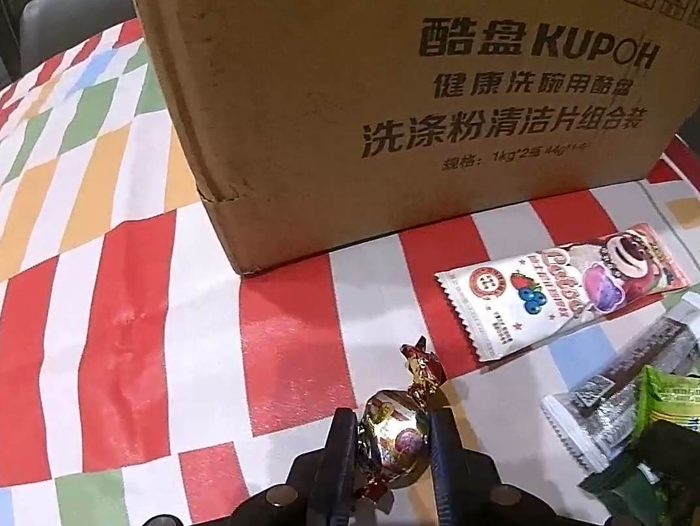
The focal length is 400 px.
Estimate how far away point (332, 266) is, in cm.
15.8
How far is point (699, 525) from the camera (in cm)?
10.1
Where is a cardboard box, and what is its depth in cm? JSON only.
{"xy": [388, 52], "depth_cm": 8.8}
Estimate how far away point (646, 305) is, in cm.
15.8
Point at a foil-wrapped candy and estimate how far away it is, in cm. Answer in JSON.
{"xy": [395, 427], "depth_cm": 11.4}
